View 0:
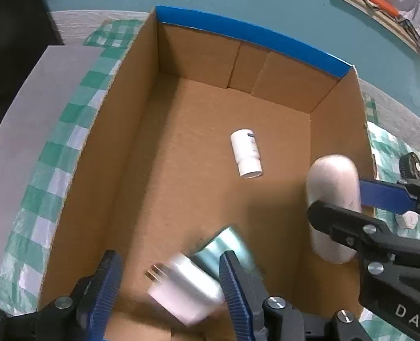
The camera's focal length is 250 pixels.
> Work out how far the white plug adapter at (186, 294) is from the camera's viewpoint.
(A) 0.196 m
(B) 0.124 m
(A)
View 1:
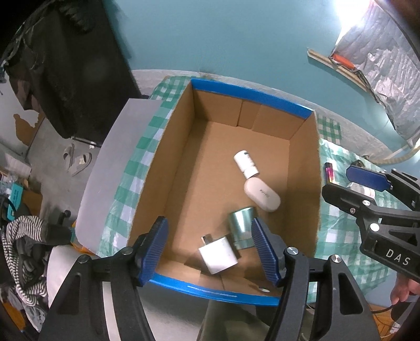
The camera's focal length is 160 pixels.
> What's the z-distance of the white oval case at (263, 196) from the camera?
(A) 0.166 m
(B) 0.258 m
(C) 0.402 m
(B)
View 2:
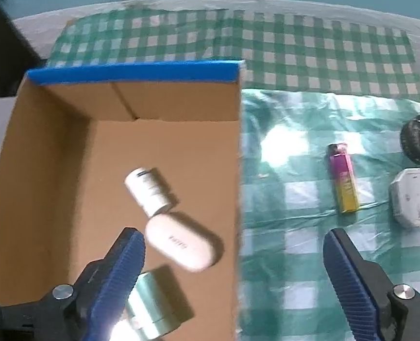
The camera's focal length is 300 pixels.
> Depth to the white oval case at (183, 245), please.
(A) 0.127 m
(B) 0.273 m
(B)
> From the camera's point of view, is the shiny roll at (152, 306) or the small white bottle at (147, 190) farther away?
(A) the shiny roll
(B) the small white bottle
(B)
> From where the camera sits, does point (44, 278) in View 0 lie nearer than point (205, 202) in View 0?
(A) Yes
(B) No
(A)
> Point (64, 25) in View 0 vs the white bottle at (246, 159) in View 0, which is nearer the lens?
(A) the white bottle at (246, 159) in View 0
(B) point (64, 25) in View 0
(A)
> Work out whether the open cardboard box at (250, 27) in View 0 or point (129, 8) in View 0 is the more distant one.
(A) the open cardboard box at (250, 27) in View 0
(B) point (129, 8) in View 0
(B)
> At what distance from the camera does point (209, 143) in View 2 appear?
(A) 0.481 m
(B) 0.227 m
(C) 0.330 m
(C)
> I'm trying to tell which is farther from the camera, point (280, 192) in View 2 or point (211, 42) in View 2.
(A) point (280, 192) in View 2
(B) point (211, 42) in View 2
(B)
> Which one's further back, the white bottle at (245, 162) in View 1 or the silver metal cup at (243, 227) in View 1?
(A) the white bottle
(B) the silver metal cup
(A)
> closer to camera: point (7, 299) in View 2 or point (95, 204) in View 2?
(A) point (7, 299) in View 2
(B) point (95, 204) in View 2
(A)
